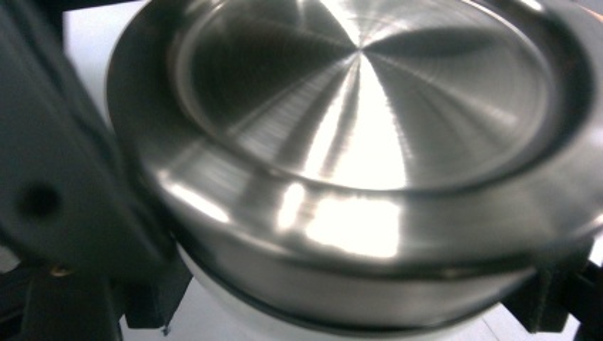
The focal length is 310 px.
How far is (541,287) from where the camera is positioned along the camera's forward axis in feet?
0.240

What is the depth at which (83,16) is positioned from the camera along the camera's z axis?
33.1 centimetres

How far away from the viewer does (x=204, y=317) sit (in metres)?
0.159

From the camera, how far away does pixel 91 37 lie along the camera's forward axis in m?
0.308

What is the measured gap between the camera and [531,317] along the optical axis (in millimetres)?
76

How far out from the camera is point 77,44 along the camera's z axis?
0.303 metres

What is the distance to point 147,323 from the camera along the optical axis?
0.071 m
